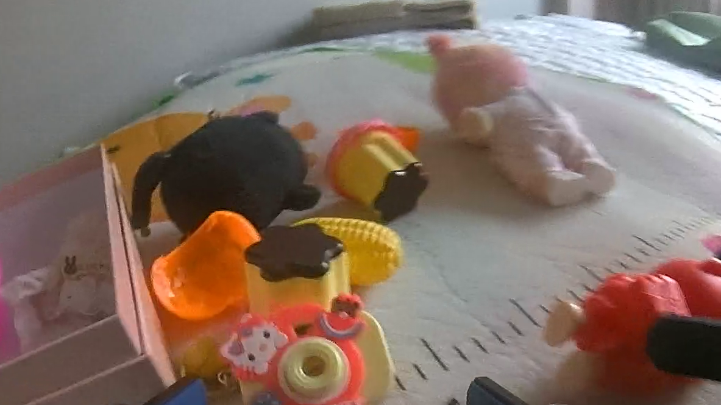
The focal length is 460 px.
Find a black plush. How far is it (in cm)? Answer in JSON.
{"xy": [243, 165], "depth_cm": 23.1}
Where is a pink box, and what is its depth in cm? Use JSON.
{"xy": [30, 211], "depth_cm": 25.0}
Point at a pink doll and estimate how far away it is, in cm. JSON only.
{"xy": [484, 93], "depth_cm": 29.3}
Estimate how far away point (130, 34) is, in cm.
84.1
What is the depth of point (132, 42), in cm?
85.2
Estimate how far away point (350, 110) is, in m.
0.386
